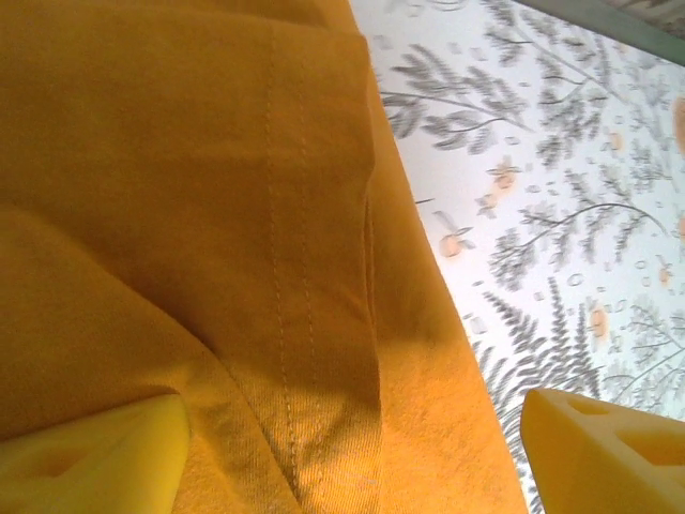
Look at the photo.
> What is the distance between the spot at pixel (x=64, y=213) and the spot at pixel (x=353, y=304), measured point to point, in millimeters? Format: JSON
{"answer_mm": 65}
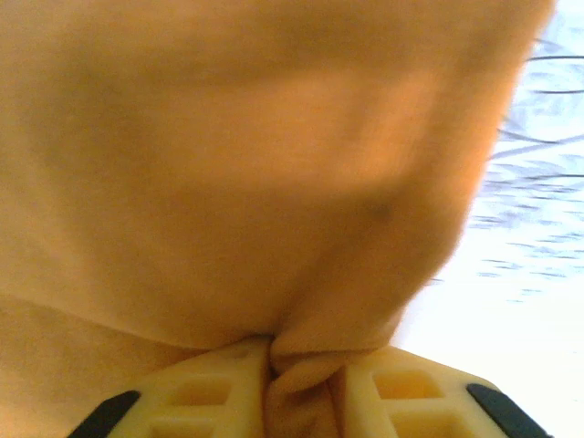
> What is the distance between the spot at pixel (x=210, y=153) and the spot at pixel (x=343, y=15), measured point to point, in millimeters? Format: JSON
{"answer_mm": 41}
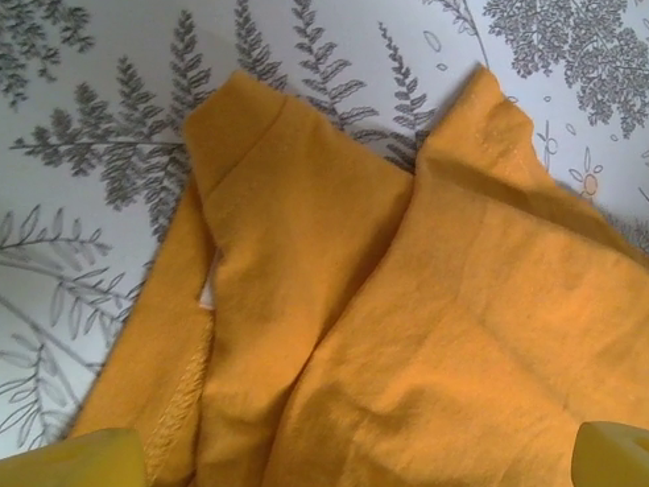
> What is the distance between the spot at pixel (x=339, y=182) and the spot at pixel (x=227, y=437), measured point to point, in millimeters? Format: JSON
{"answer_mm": 75}
